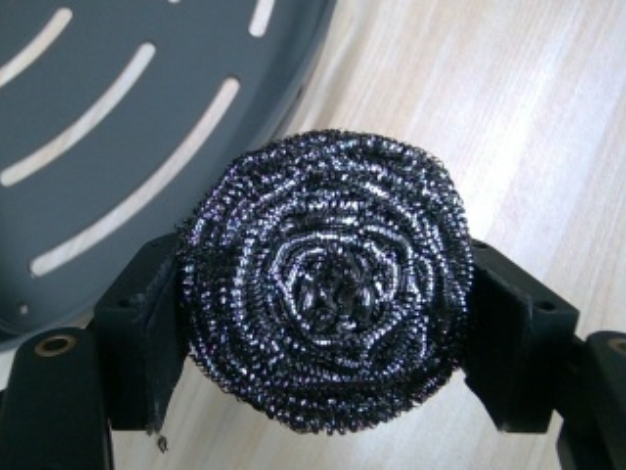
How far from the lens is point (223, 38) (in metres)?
0.184

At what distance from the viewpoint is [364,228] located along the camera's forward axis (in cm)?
6.5

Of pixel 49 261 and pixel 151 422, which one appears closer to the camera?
pixel 151 422

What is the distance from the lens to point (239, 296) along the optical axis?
0.212ft

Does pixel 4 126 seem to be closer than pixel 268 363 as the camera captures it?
No

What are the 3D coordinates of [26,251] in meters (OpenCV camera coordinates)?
(-0.119, 0.007, 0.166)

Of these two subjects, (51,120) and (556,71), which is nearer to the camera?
(51,120)

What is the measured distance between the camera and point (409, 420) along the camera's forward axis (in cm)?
17.9

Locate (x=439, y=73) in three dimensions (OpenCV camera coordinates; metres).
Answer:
(0.056, -0.072, 0.195)

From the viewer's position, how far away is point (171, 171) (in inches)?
6.92

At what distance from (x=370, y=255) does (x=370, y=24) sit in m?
0.163

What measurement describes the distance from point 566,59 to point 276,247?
0.201m

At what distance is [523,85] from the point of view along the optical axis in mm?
199

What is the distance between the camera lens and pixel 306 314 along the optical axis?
0.064 meters

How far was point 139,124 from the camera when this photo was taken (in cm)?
17.6

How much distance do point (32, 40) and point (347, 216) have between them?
0.616 feet

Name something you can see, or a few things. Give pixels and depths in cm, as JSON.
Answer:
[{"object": "round steel-wool scourer", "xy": [329, 279], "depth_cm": 6.4}]

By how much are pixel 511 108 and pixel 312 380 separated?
0.178 meters
